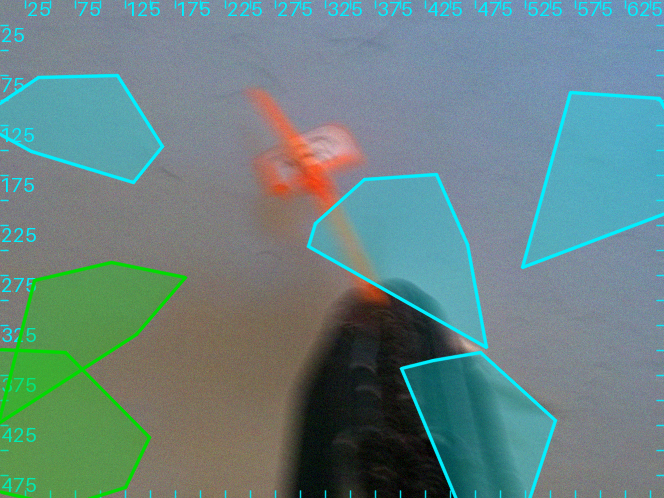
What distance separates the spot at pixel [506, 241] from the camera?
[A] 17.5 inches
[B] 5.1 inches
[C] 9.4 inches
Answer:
B
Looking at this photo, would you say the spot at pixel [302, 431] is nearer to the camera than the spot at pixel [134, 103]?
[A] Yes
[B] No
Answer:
A
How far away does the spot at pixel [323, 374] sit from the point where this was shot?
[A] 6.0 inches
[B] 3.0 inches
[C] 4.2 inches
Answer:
B
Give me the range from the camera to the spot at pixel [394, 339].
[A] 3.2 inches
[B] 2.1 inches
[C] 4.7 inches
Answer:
A
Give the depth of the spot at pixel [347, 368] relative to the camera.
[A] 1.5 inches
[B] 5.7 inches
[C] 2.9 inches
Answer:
C
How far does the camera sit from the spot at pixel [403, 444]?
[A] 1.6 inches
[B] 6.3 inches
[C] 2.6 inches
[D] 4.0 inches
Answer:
C
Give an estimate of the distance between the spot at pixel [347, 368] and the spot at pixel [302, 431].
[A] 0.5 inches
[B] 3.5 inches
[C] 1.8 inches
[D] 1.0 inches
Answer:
A
